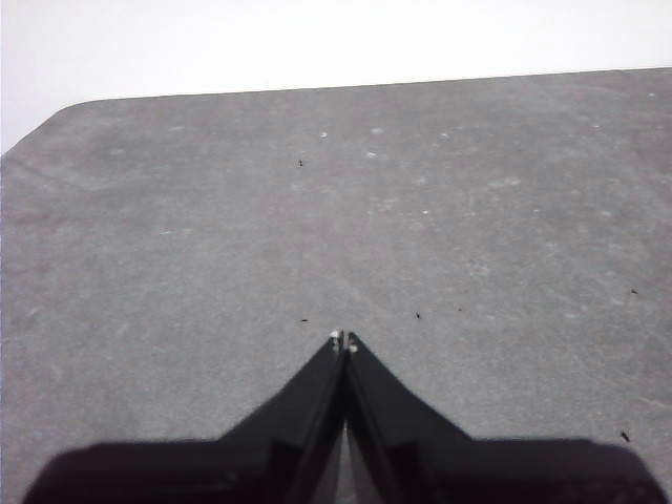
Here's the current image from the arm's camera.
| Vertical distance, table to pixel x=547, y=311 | 0.0 cm |
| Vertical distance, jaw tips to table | 11.3 cm |
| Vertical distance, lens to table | 21.0 cm |
